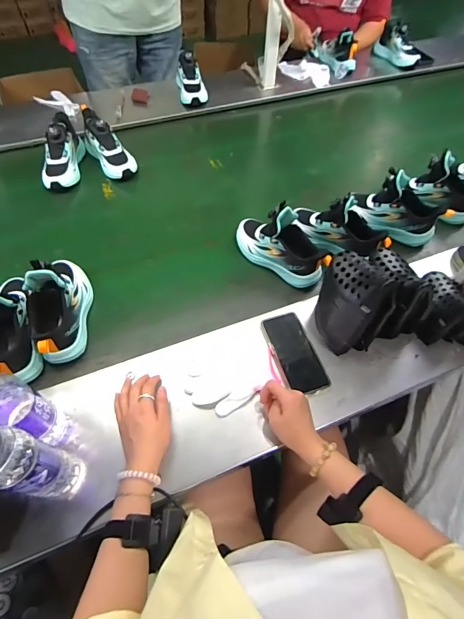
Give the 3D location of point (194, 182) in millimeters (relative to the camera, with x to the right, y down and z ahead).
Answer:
(-110, -374, 1000)

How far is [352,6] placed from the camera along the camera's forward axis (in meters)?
1.509

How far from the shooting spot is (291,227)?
0.739 metres

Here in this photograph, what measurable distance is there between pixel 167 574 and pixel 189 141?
3.707 ft

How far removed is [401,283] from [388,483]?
0.645m

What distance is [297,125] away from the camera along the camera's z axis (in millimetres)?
1167

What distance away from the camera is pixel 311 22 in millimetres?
1570

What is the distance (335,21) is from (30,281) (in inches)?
70.84

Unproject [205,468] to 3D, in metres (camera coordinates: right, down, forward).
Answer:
(-0.041, 0.251, 0.536)

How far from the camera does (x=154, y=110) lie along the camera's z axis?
1152 millimetres

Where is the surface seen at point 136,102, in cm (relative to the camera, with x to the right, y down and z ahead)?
(-32.2, -69.5, 113.6)

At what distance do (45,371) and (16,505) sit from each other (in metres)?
0.219

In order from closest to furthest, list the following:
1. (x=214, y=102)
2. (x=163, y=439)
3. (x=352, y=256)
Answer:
(x=163, y=439)
(x=352, y=256)
(x=214, y=102)

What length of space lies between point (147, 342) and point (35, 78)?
1729 millimetres

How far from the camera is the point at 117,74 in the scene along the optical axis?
55.28 inches

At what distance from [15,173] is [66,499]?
105.9 cm

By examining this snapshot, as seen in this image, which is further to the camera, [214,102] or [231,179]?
[214,102]

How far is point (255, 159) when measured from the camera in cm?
102.6

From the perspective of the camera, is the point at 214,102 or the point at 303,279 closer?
the point at 303,279

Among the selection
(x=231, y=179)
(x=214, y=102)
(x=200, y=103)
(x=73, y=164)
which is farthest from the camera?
(x=214, y=102)

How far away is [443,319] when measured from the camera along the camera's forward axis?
643 millimetres

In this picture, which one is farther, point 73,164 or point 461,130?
point 461,130

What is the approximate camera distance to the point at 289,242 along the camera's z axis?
29.52 inches
